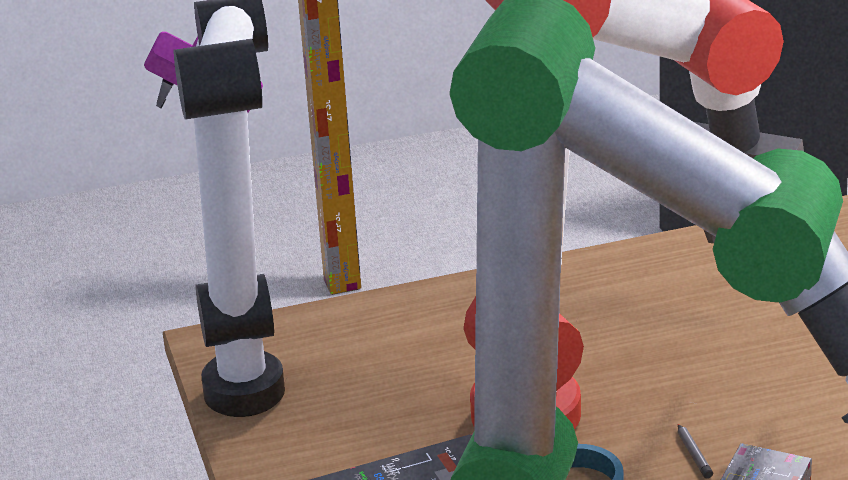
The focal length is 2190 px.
<question>Next, the distance between the spot at x=571, y=161 and the pen at pixel x=695, y=452. Roughly is fine. Answer in a sentence.</question>
<answer>A straight line from the spot at x=571, y=161 to the pen at pixel x=695, y=452 would be 2.5 m long.</answer>
<question>Can you estimate how far the spot at x=691, y=21 is from the spot at x=504, y=429? Roughly is fine. Answer in a sentence.</question>
<answer>From the spot at x=504, y=429 to the spot at x=691, y=21 it is 0.5 m.</answer>
<question>Which is closer to the camera if you compare the spot at x=609, y=122 and the spot at x=728, y=471? Answer in a sentence.</question>
<answer>Of the spot at x=609, y=122 and the spot at x=728, y=471, the one in front from the camera's view is the spot at x=609, y=122.</answer>
